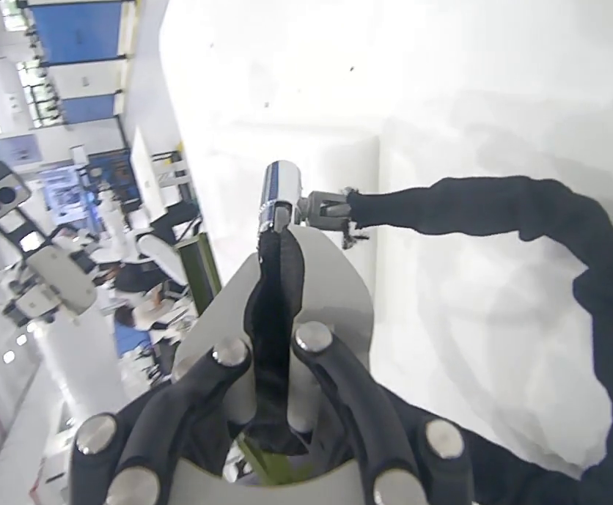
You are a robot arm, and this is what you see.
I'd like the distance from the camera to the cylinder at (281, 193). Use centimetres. 13.5
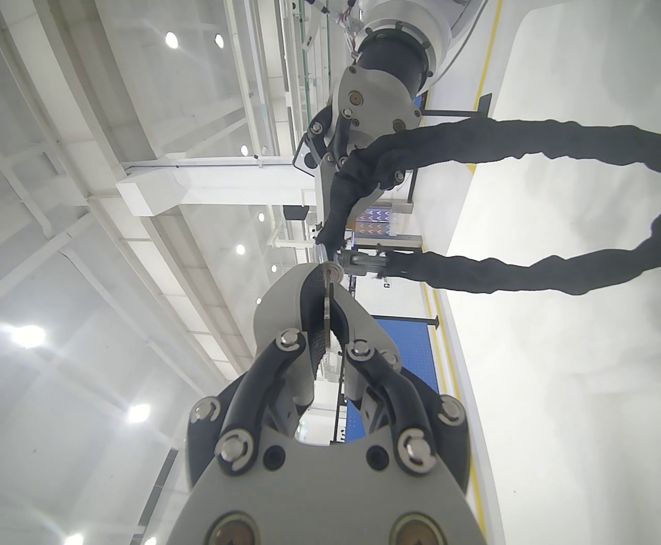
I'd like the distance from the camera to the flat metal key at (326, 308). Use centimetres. 12.3
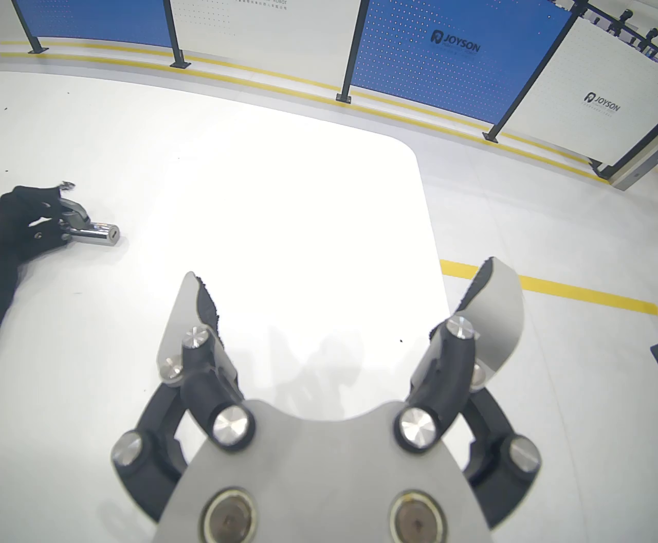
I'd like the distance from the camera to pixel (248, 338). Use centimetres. 20.2
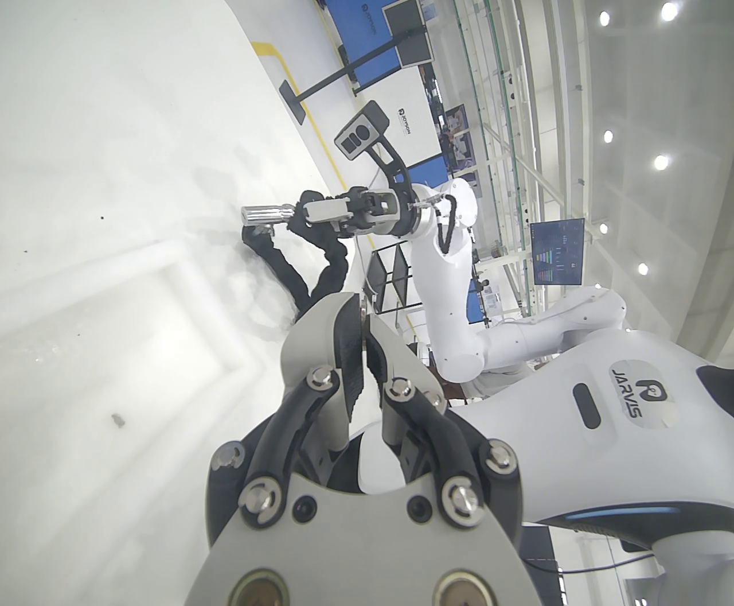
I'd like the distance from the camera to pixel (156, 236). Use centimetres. 27.3
